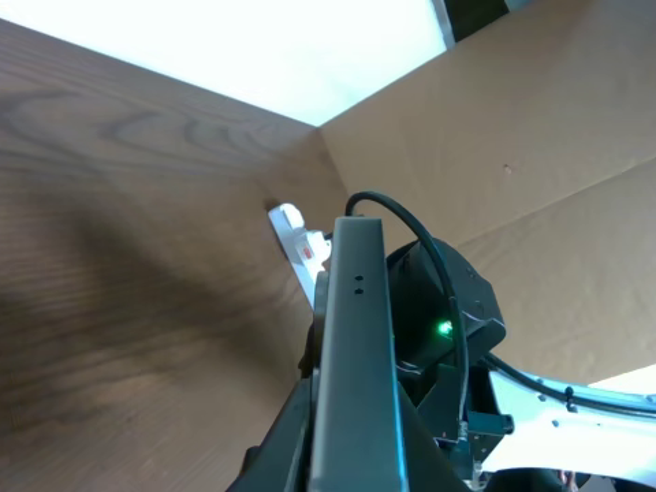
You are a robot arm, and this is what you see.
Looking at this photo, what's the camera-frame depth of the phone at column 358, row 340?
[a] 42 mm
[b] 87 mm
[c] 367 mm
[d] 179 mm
b
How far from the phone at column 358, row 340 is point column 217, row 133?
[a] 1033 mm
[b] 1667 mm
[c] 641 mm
c
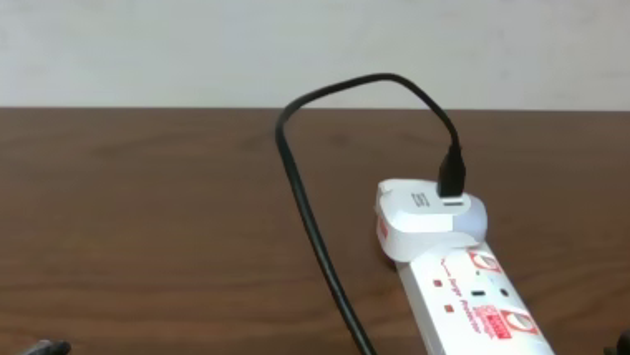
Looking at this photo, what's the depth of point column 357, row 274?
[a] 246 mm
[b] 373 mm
b
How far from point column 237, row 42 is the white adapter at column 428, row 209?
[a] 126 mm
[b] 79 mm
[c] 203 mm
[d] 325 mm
d
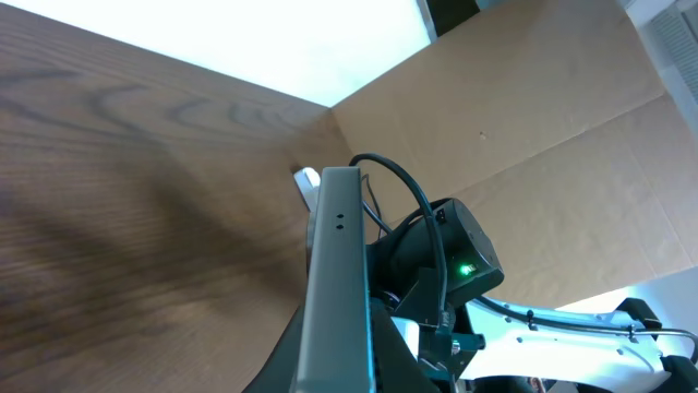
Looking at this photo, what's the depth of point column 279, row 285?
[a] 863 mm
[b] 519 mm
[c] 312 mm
b
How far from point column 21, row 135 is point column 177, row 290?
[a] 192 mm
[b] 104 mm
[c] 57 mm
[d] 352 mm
a
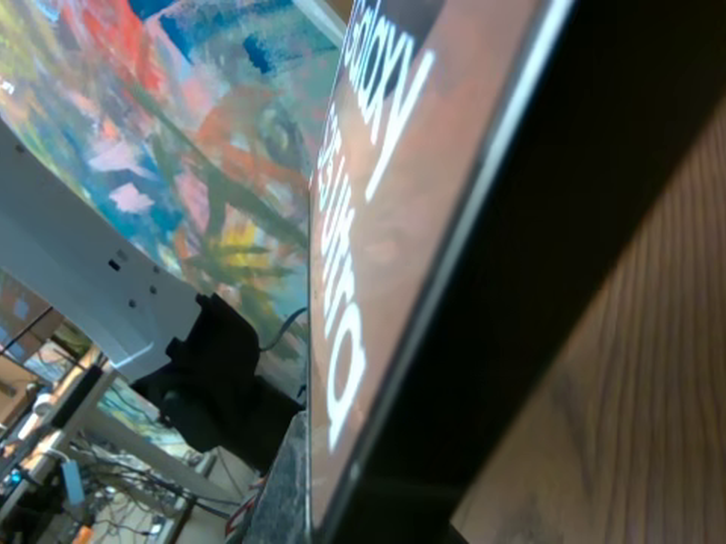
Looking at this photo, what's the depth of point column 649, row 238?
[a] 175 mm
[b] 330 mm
b
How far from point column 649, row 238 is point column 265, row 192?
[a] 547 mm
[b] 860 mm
b
